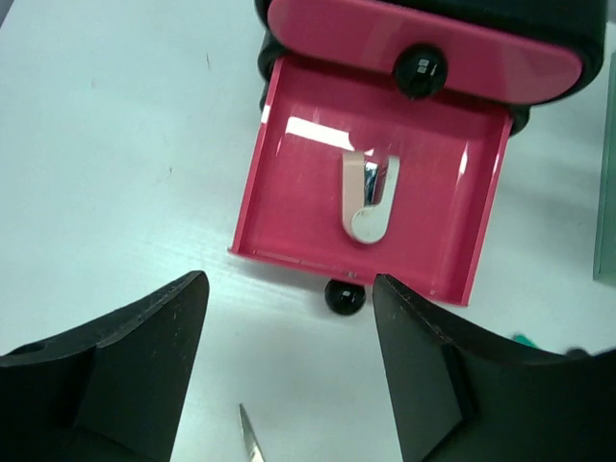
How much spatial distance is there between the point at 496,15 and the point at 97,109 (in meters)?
0.331

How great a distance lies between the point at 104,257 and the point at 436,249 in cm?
27.7

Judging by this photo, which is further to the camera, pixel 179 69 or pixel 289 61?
pixel 179 69

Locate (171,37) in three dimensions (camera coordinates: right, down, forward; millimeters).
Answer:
(-131, -198, 368)

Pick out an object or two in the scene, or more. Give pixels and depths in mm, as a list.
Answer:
- scissors [252,438]: 304 mm

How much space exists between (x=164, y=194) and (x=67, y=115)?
0.388 ft

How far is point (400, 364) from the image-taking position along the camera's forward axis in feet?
0.358

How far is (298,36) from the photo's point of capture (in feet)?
0.727

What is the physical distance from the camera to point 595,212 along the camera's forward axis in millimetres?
372

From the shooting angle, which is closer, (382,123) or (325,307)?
(382,123)

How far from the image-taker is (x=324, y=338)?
1.071 ft

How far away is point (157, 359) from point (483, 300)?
320mm

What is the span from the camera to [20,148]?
334 mm

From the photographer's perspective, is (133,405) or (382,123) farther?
(382,123)

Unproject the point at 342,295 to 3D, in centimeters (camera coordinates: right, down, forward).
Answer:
(2.6, 4.1, 26.4)

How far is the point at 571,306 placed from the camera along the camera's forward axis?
351mm

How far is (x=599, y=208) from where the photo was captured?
1.221 feet

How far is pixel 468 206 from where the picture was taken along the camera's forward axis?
28.7cm
